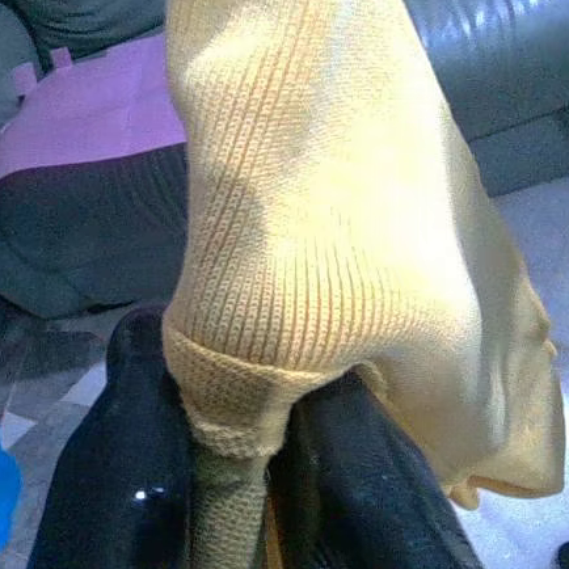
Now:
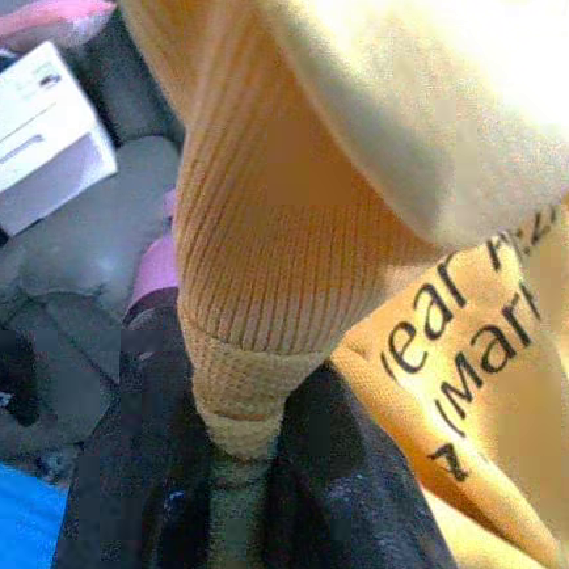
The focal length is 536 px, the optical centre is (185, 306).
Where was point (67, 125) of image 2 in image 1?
out of view
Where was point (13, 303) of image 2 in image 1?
out of view
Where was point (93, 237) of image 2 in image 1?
out of view
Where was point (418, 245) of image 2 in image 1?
moved
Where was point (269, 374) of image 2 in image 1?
moved
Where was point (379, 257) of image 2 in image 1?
moved
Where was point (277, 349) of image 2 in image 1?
moved
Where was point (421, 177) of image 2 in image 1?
moved
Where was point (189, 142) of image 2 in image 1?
moved
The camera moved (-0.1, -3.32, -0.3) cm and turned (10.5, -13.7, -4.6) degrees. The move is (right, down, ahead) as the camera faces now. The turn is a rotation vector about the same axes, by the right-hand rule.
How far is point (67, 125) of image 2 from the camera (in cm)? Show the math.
Same point in image 1: out of view, so can't triangulate
Estimated depth ≈ 106.9 cm
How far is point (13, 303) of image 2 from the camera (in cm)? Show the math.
Same point in image 1: out of view, so can't triangulate
Estimated depth ≈ 102.4 cm
